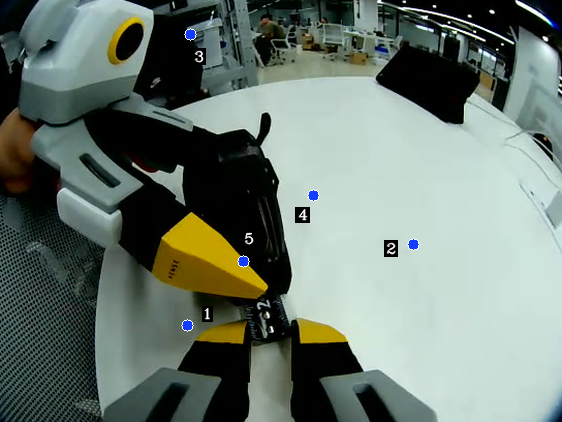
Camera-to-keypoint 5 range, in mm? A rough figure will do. 98 millimetres, roughly.
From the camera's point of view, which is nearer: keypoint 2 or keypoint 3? The closer one is keypoint 2.
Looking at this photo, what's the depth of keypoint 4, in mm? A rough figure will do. The camera is 184 millimetres from keypoint 4.
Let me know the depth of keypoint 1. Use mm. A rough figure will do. About 125 millimetres from the camera.
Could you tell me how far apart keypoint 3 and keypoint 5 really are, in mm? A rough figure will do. Estimated: 1001 millimetres.
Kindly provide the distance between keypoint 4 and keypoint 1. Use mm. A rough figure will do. 141 millimetres or so.
